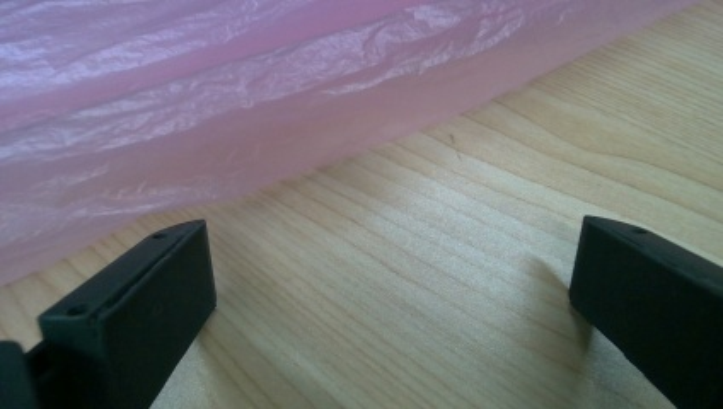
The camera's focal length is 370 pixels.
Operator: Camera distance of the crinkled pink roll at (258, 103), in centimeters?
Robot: Approximately 12.5 centimeters
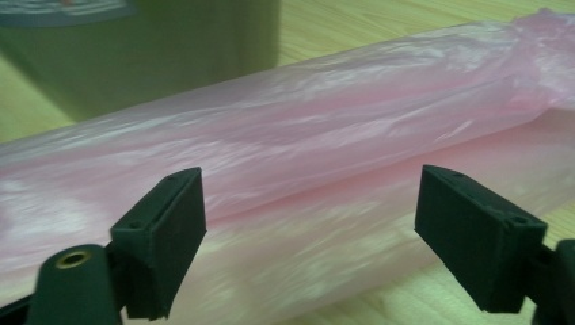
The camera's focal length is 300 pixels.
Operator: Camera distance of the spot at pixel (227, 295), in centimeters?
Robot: Approximately 12.0 centimeters
